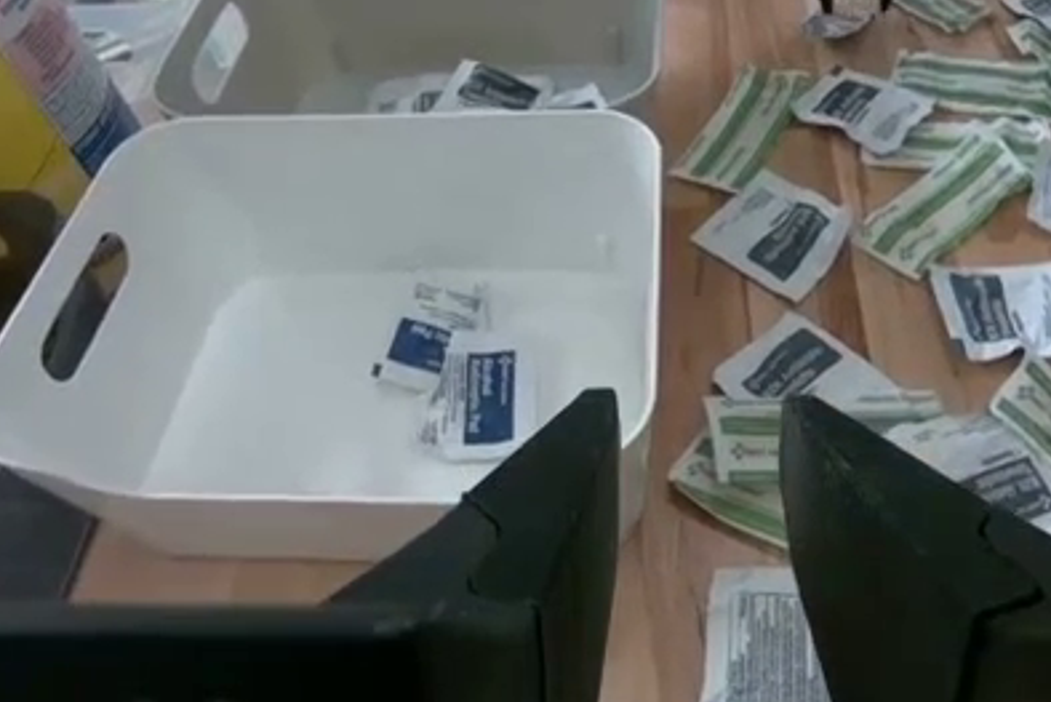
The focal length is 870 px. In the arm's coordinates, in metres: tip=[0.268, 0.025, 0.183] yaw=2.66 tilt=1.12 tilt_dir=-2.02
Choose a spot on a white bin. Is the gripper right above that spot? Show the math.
White bin: at (222, 436)
Going straight down, the gripper lands: below the picture
Offset right in the picture ≈ -0.174 m
Offset up in the picture ≈ 0.122 m
Picture right, in the arm's axes = (cos(yaw), sin(yaw)) = (cos(2.66), sin(2.66)) = (-0.886, 0.463)
Picture up, in the arm's axes = (-sin(yaw), cos(yaw)) = (-0.463, -0.886)
Move = offset right × picture right + offset up × picture up = -0.174 × (-0.886, 0.463) + 0.122 × (-0.463, -0.886) = (0.098, -0.189) m
Goal = tip + move = (0.268, 0.025) + (0.098, -0.189) = (0.366, -0.164) m
Distance to move = √(0.098² + (-0.189)²) = 0.213 m
Lined up (within 0.02 m)? 0.213 ≥ 0.02, so no
